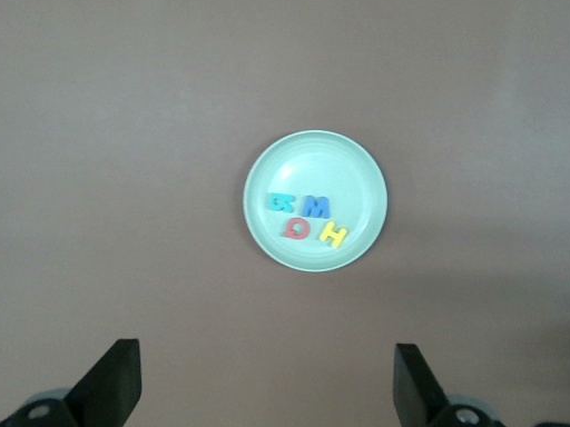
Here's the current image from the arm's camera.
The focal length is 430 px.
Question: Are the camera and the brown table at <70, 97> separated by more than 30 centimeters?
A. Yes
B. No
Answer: A. Yes

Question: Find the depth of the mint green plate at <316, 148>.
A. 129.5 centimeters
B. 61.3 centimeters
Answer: B. 61.3 centimeters

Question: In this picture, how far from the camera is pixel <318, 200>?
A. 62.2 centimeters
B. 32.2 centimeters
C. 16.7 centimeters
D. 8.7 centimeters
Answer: A. 62.2 centimeters

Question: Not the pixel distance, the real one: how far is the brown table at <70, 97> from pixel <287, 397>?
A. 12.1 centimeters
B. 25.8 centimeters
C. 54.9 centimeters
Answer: C. 54.9 centimeters

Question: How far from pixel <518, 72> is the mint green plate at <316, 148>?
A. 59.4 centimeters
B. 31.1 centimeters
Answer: B. 31.1 centimeters

